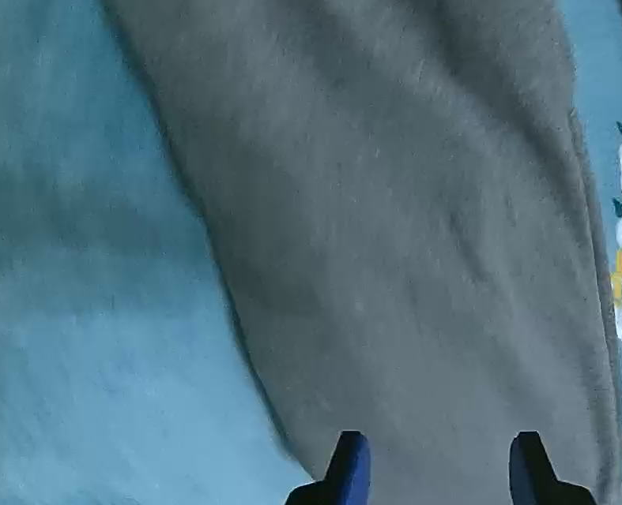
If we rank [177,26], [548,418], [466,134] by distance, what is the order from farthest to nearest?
1. [548,418]
2. [466,134]
3. [177,26]

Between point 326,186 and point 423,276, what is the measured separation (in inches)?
2.51

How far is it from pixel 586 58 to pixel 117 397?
0.288 meters

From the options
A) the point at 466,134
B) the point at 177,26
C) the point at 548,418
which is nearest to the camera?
the point at 177,26

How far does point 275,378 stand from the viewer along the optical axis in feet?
0.670

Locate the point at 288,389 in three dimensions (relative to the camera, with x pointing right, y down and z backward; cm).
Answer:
(-1.1, 5.9, -20.7)

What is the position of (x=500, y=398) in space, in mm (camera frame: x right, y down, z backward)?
(106, 83, -253)

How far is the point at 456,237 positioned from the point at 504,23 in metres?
0.101

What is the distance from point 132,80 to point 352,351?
145 mm

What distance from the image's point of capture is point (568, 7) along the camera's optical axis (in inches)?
8.42

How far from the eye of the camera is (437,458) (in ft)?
0.811

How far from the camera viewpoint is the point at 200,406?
198 mm

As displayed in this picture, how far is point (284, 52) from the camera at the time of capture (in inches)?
6.72

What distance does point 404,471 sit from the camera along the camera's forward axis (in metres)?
0.240

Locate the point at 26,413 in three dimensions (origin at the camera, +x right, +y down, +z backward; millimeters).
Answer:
(-121, 59, -168)

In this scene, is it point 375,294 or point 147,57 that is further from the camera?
point 375,294

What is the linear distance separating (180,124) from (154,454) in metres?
0.135

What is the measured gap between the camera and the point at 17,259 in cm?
15.8

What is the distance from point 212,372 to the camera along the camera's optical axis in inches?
7.74

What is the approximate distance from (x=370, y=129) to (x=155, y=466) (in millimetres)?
169

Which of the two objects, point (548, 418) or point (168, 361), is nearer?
point (168, 361)

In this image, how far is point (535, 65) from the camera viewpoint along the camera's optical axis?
0.194 metres
